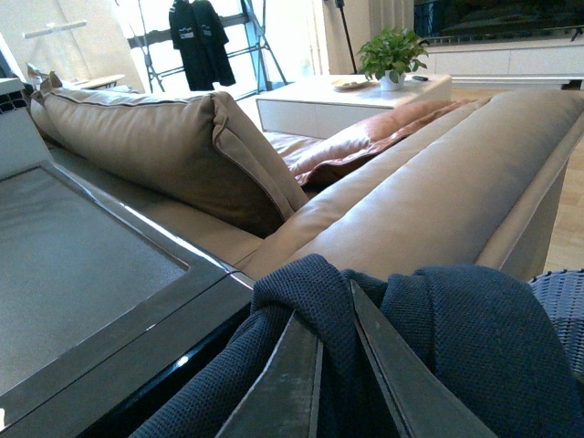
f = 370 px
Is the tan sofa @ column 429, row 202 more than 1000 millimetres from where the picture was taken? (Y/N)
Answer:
N
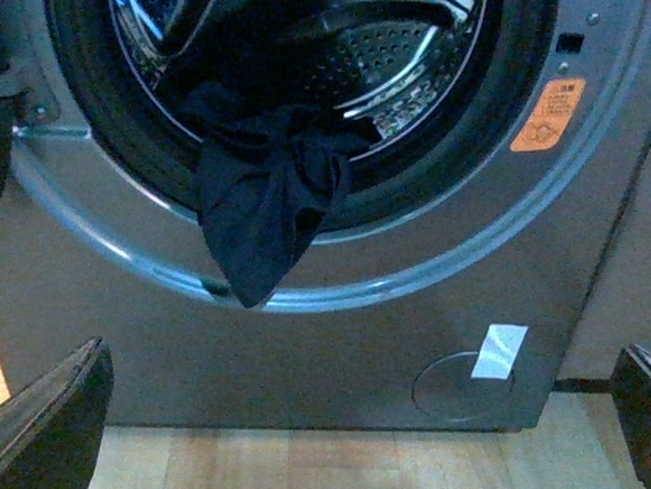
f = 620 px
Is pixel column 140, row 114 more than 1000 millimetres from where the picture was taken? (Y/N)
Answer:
N
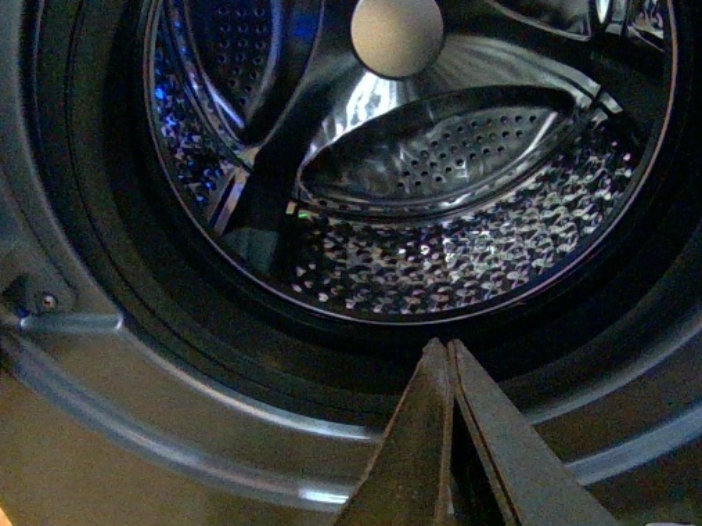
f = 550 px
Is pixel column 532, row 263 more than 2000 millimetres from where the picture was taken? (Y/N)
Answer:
N
